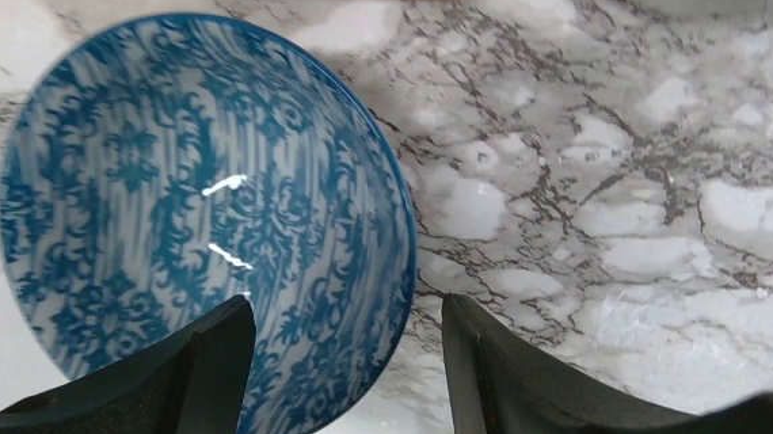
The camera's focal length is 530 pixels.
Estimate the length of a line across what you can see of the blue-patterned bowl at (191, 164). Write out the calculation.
Actual span ~ 11.7 cm
Edge pixels: (11, 137), (409, 307)
Apparent span = sqrt((409 - 11)**2 + (307 - 137)**2) = 433 px
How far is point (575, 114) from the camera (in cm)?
16.8
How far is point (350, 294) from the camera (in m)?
0.163
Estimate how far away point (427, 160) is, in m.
0.180
